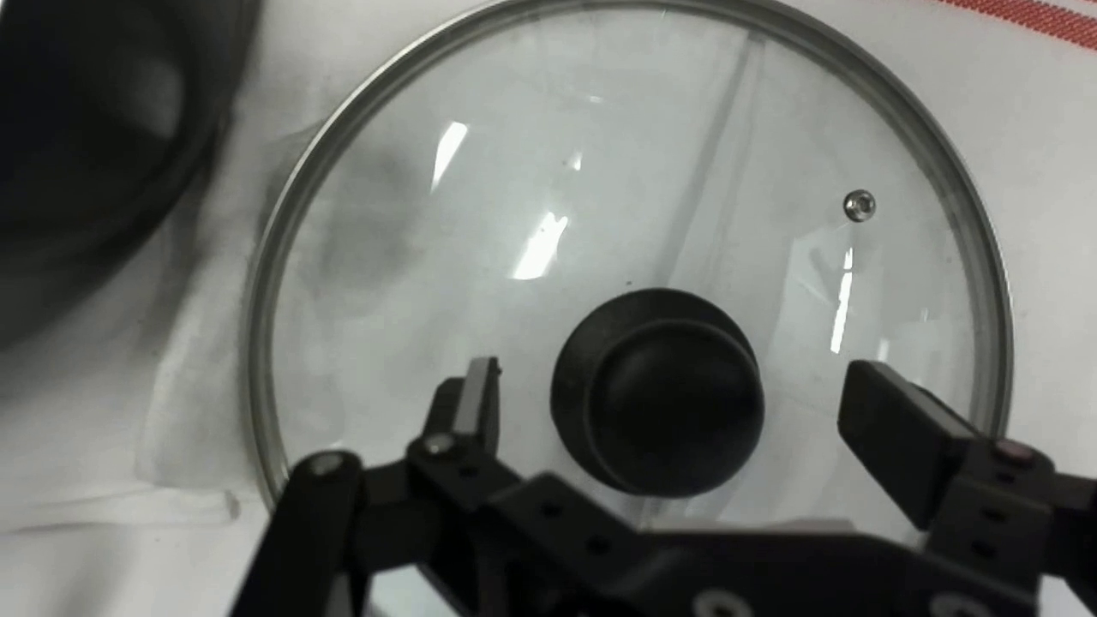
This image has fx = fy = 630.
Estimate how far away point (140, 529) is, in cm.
20.7
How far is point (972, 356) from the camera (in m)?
0.215
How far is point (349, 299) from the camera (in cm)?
20.4
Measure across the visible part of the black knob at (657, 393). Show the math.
Physical size ≈ 6.4 cm
Opposite edges: (657, 288), (657, 497)
Size in pixels = 497 − 288 = 209 px
